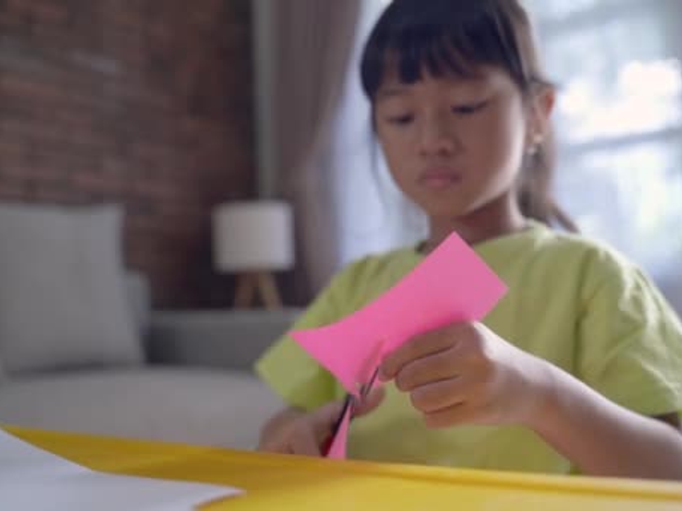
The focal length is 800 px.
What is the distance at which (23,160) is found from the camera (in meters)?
2.71

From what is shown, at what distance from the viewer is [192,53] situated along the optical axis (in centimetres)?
343

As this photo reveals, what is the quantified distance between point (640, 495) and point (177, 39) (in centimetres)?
329

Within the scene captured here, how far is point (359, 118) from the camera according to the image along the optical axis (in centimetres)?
323

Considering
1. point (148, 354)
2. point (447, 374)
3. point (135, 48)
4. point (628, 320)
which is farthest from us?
point (135, 48)

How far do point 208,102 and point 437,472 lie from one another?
3268 millimetres

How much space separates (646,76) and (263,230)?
144cm

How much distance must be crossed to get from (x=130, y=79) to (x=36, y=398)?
1.78 meters

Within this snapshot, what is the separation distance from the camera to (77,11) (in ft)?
9.58

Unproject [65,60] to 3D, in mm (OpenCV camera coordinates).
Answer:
(-981, -694, 2857)

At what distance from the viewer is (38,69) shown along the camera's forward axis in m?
2.77

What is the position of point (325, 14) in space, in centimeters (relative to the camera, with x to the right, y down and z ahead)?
(-6, -98, 324)

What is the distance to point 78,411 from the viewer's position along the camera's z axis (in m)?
1.53

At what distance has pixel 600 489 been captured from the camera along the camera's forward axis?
332 millimetres

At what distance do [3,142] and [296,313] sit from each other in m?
1.18

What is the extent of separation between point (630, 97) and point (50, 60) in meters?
1.96

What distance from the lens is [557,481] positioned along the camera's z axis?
348mm

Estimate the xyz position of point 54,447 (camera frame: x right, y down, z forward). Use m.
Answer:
(-0.18, 0.12, 0.52)

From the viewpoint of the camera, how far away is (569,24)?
8.70ft

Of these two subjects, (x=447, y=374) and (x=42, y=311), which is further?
(x=42, y=311)

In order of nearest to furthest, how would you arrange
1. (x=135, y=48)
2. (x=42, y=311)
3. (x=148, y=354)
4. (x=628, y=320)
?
(x=628, y=320) → (x=42, y=311) → (x=148, y=354) → (x=135, y=48)

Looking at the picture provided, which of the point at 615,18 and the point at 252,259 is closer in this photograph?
the point at 615,18

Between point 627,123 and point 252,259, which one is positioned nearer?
point 627,123
